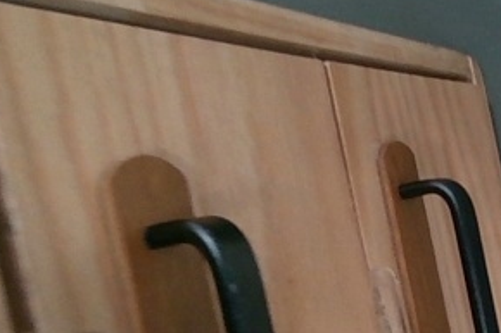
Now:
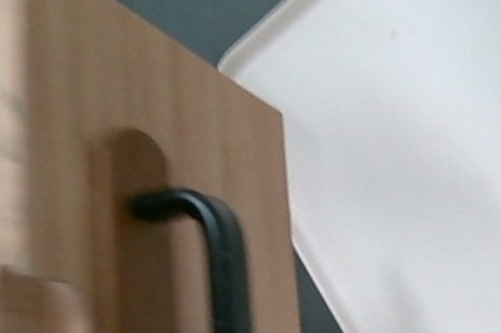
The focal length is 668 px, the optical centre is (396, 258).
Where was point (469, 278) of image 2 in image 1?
out of view
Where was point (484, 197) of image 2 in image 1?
out of view
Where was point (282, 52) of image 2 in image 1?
out of view
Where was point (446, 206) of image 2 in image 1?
out of view
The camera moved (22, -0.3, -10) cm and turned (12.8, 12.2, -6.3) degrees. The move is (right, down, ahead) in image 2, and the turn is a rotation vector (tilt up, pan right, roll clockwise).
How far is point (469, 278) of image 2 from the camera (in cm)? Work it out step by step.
Match in image 1: out of view, so can't triangulate
Depth ~ 43.2 cm
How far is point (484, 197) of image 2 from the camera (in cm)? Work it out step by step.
Match in image 1: out of view, so can't triangulate
Depth ~ 43.3 cm
